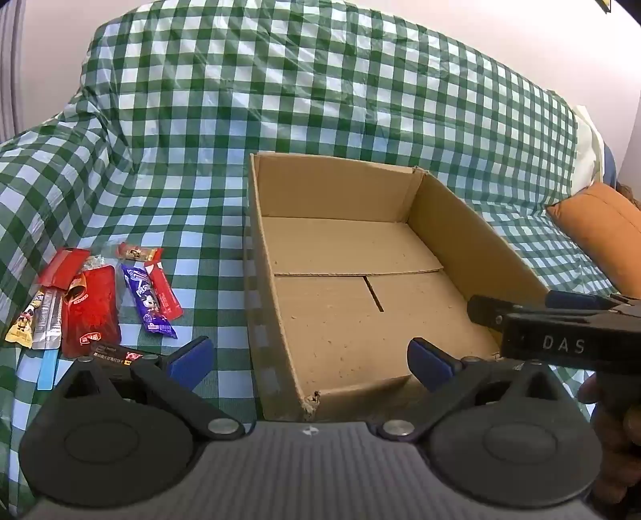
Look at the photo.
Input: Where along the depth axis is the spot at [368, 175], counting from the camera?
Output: The z-distance from the camera to the spot at [368, 175] is 43.5 cm.
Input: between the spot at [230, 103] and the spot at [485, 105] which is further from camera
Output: Of the pair the spot at [230, 103] and the spot at [485, 105], the one farther out is the spot at [485, 105].
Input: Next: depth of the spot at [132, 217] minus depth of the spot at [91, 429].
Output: Along the depth axis, the spot at [132, 217] lies beyond the spot at [91, 429] by 39.2 cm.
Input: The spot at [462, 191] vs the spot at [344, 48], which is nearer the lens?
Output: The spot at [462, 191] and the spot at [344, 48] differ in depth, and the closer of them is the spot at [344, 48].
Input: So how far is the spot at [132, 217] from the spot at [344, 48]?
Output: A straight line from the spot at [132, 217] to the spot at [344, 48] would be 53.1 cm long.
